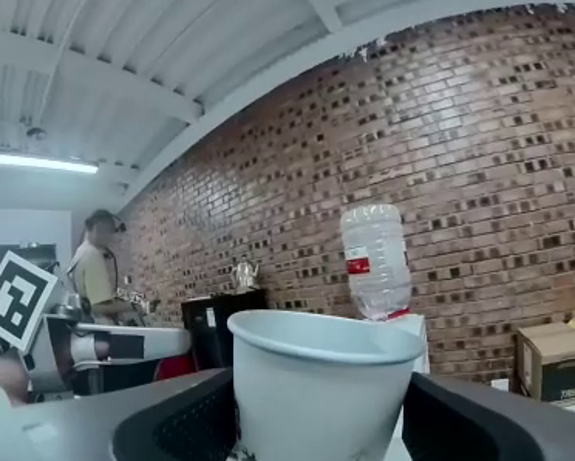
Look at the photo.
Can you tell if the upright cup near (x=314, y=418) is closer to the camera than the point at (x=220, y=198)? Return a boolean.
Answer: true
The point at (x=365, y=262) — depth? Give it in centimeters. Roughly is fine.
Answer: 78
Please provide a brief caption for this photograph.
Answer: Gripper at a pale cup in a brick-walled workspace
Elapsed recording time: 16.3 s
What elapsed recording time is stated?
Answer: 16.3 s
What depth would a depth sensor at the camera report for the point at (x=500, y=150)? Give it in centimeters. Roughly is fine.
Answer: 82
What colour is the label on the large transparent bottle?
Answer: Red
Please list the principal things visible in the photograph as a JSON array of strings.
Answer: ["cup", "gripper fingers", "brick wall", "large water bottle", "cardboard box", "person", "black and white square marker", "ceiling light", "metallic pot"]
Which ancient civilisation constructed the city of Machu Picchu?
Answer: The Inca civilisation
